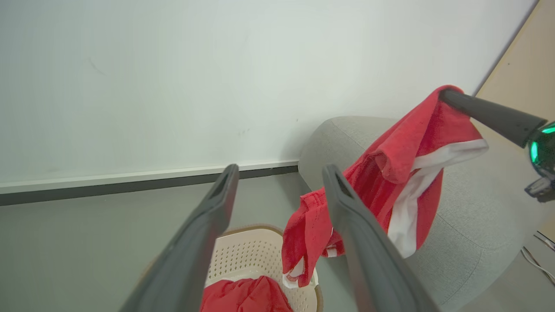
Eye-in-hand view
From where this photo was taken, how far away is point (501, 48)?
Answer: About 1105 millimetres from the camera.
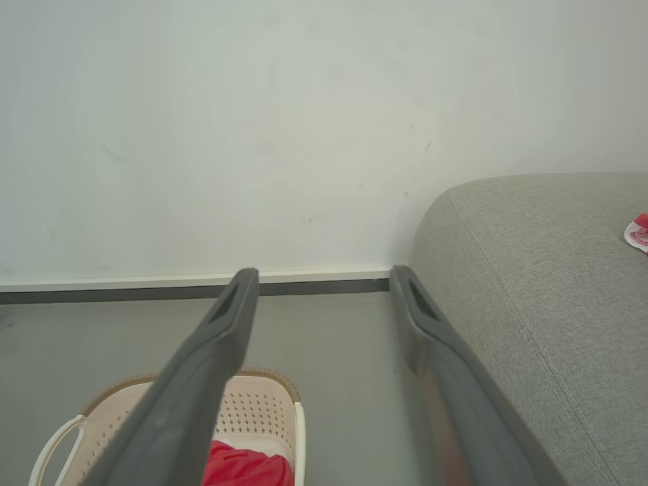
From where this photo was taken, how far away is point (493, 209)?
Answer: About 410 millimetres from the camera.
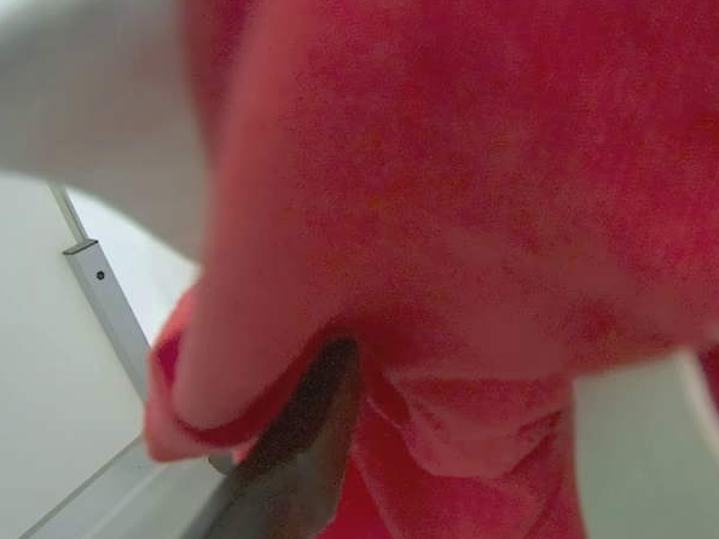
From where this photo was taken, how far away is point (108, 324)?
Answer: About 922 millimetres from the camera.
